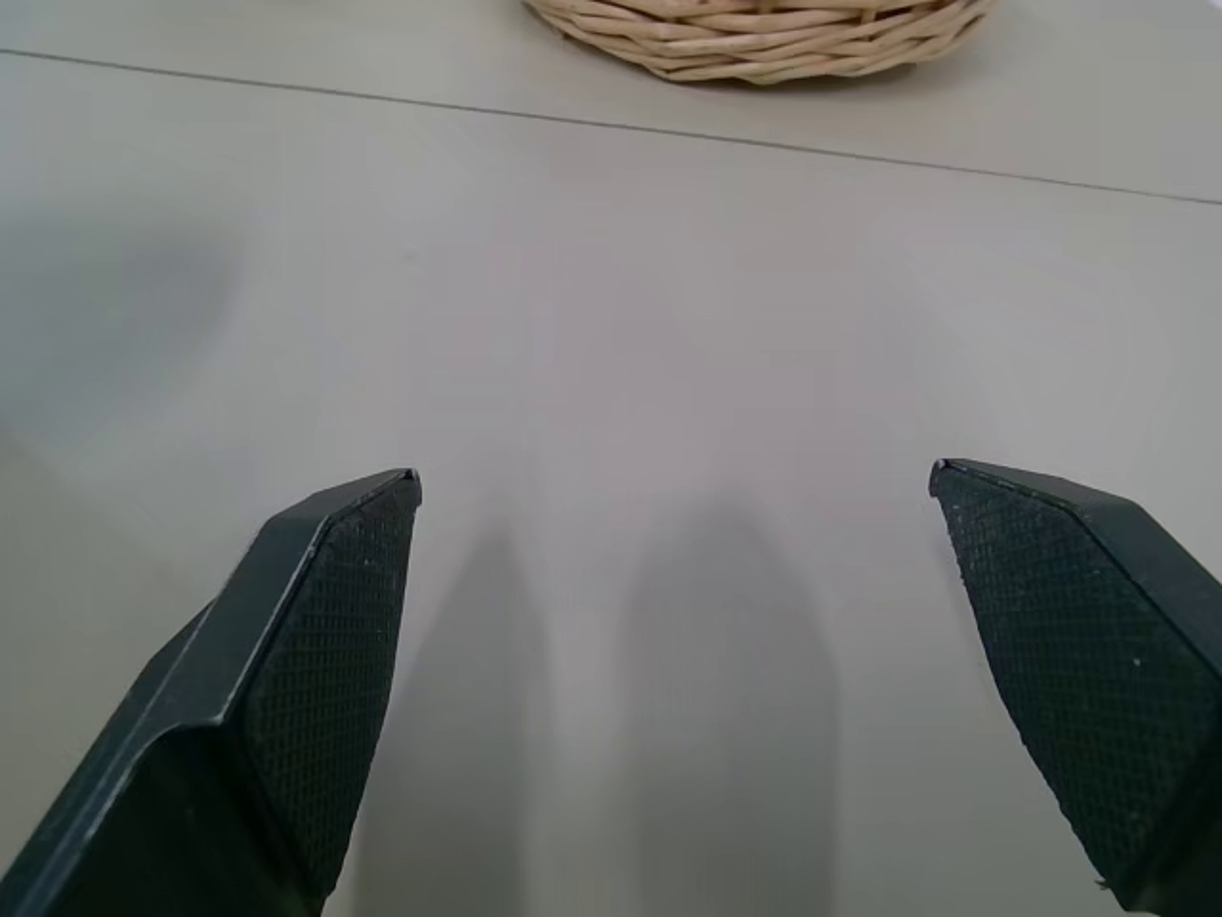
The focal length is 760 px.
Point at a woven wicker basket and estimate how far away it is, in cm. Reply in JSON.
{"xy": [758, 33], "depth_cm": 23.5}
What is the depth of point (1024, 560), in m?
0.081
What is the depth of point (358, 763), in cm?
7.4
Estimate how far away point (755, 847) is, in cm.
9.7
